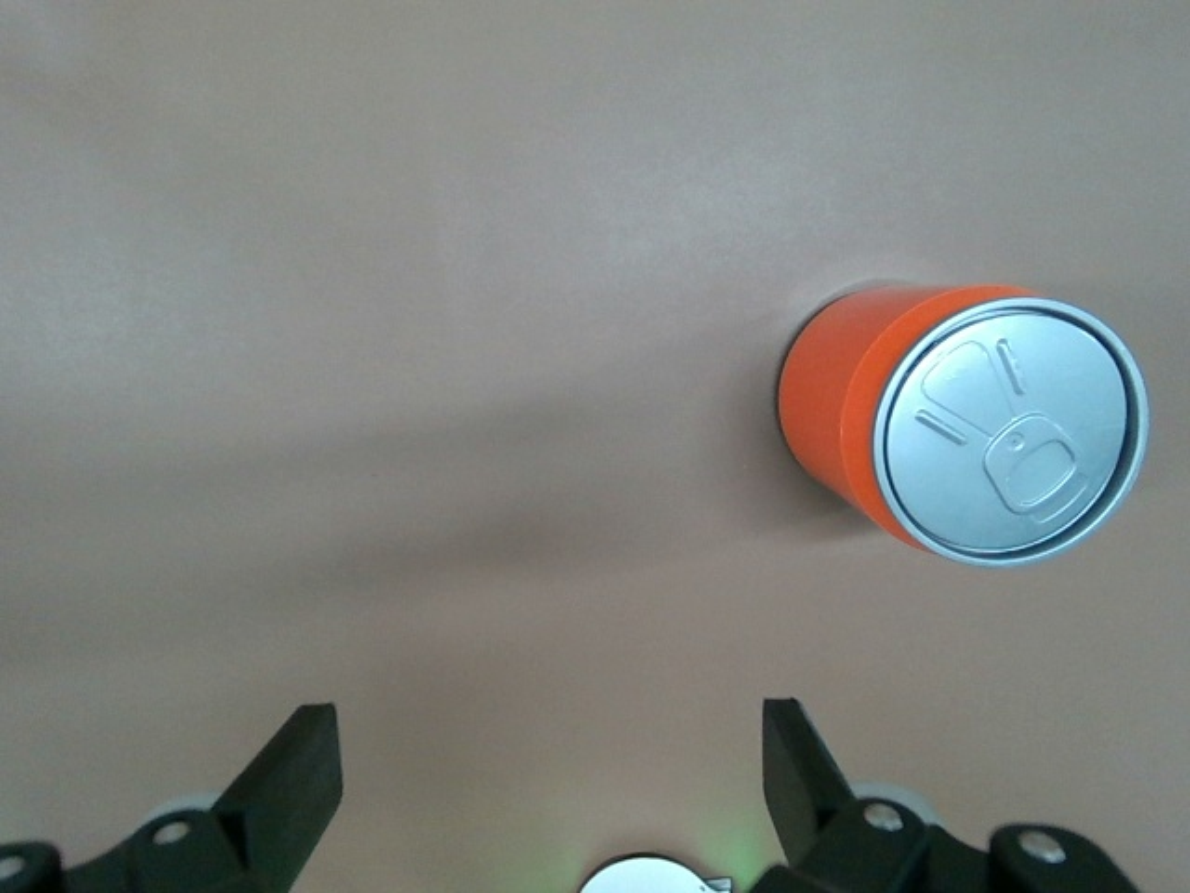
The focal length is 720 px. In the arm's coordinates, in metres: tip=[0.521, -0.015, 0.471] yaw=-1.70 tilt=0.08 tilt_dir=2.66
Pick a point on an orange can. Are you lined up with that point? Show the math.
Orange can: pixel (958, 445)
Going straight down, the gripper lands at: (597, 412)
Gap right in the picture ~ 0.221 m
Gap up in the picture ~ 0.006 m (measured parallel to the ground, though from here the point appears below the landing spot)
Picture right, in the arm's axes = (cos(yaw), sin(yaw)) = (cos(-1.70), sin(-1.70)) = (-0.129, -0.992)
Picture up, in the arm's axes = (-sin(yaw), cos(yaw)) = (0.992, -0.129)
Move = gap right * picture right + gap up * picture up = 0.221 * (-0.129, -0.992) + 0.006 * (0.992, -0.129) = (-0.023, -0.220) m
New position = tip + move = (0.521, -0.015) + (-0.023, -0.220) = (0.498, -0.235) m
Distance to move = sqrt((-0.023)**2 + (-0.220)**2) = 0.221 m
Lined up (within 0.02 m)? 0.221 >= 0.02, so no
